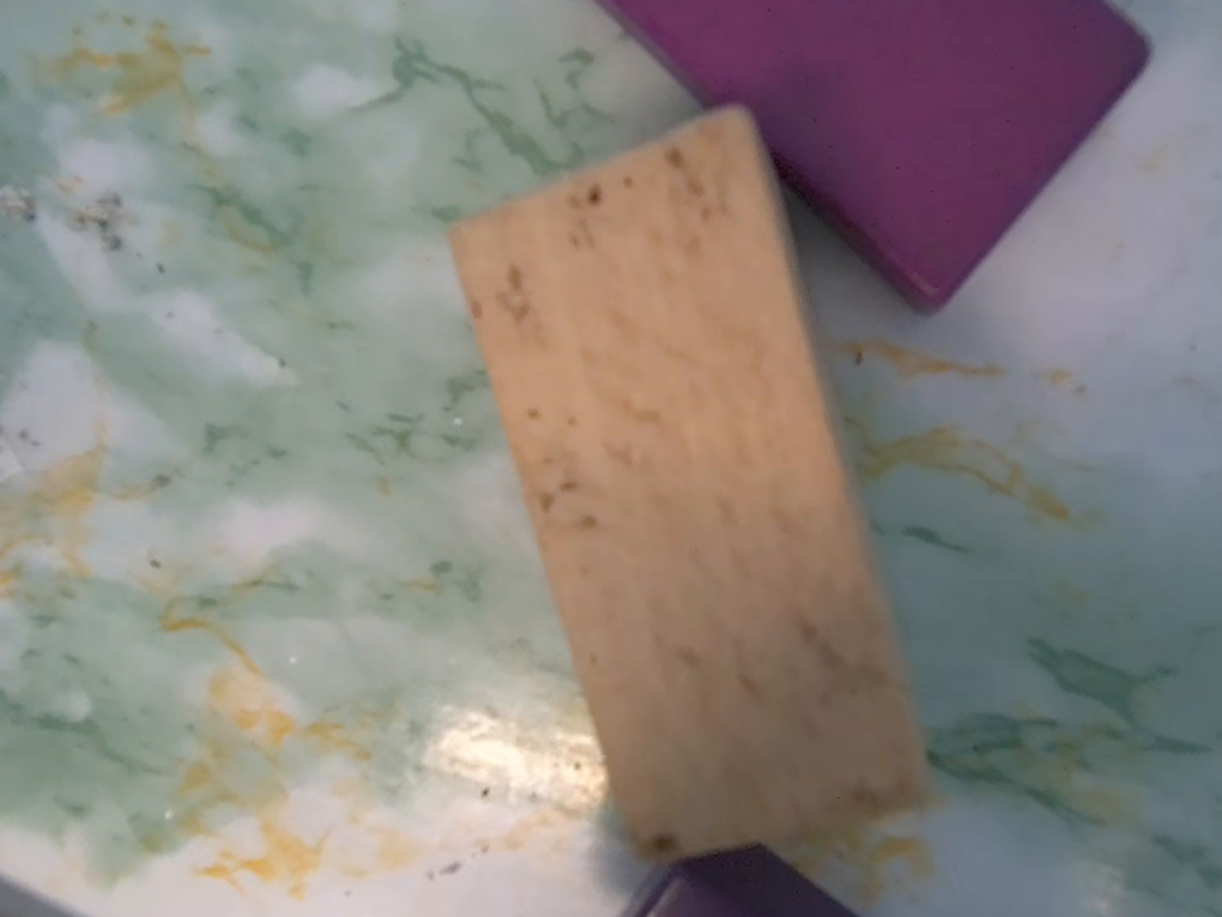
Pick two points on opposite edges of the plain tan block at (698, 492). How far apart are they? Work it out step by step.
Physical size ≈ 3.5 cm
Opposite edges: (538, 539), (842, 450)
Size in pixels = √((842 − 538)² + (539 − 450)²) = 317 px
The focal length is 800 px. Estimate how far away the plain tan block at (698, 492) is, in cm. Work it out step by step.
Depth = focal length × physical size / size in pixels = 800 × 3.5 / 317 = 8.8 cm
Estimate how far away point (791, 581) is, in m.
0.087
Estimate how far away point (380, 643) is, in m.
0.123
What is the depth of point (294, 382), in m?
0.121
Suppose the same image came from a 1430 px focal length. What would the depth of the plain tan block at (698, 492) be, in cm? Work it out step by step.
Depth = focal length × physical size / size in pixels = 1430 × 3.5 / 317 = 15.8 cm
